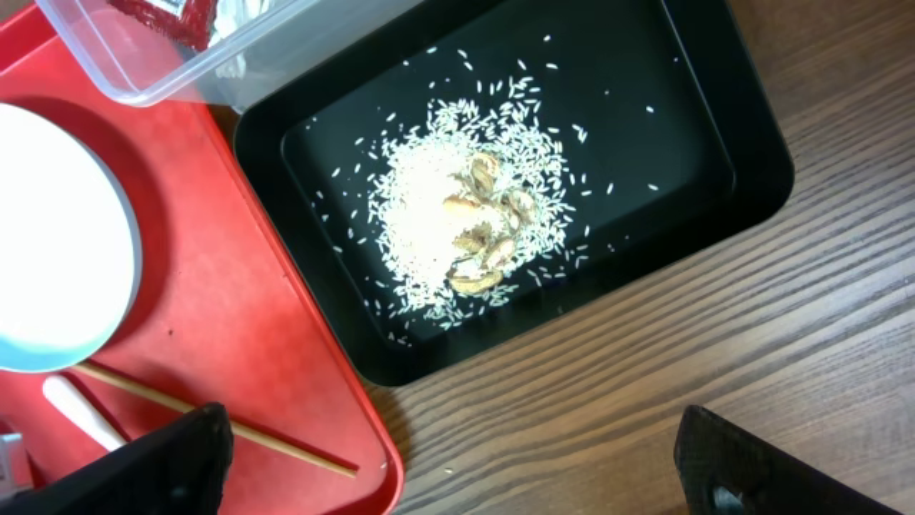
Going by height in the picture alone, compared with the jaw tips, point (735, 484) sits lower.
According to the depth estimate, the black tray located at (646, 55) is 11 inches from the camera.
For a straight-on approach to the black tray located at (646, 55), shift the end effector 4 inches to the right and 3 inches up.
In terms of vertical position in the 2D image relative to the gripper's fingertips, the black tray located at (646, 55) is further up.
